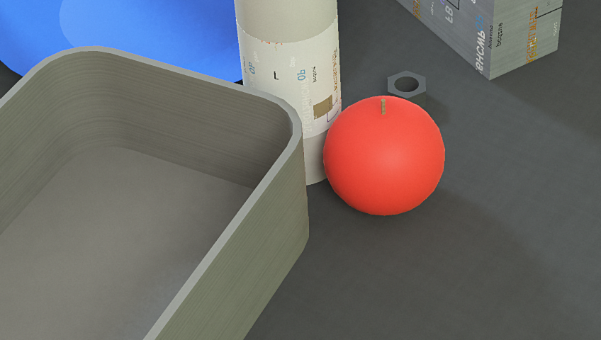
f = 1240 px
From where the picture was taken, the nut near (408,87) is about 848 mm away.
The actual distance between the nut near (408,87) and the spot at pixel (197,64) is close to 151 mm.
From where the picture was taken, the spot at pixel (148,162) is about 809 mm away.
